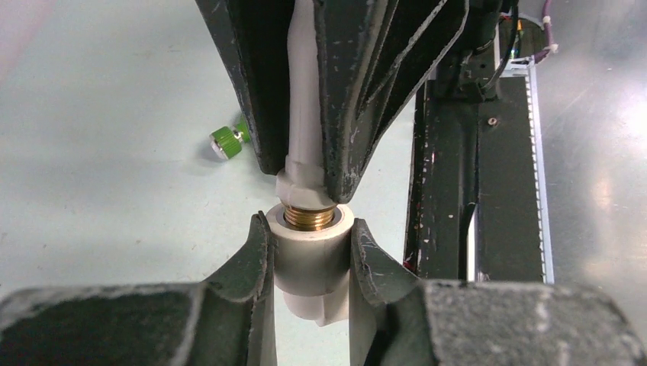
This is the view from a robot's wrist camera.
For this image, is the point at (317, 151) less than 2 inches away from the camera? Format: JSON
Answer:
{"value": false}
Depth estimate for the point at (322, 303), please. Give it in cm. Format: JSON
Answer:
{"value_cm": 13.3}
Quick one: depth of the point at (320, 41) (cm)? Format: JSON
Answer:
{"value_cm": 8.2}
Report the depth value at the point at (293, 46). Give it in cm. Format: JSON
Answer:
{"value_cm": 10.2}
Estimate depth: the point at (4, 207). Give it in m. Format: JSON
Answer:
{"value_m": 0.459}
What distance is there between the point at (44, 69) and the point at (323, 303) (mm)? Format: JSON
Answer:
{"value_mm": 699}
